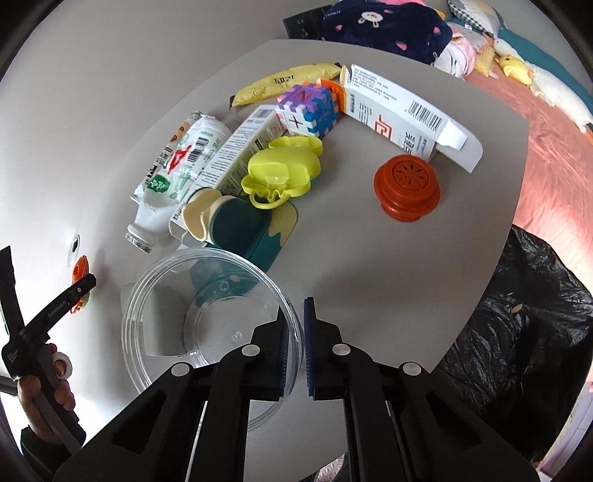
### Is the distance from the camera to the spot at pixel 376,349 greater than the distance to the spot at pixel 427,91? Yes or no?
no

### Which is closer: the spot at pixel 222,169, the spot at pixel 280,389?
the spot at pixel 280,389

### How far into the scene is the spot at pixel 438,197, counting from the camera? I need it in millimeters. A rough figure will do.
120 millimeters

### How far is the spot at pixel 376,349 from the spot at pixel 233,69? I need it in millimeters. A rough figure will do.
452 millimeters

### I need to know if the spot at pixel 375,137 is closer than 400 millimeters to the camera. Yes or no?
yes

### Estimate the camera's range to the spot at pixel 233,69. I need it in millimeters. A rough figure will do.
301 millimeters

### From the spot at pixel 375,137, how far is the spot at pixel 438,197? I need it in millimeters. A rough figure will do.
87 millimeters

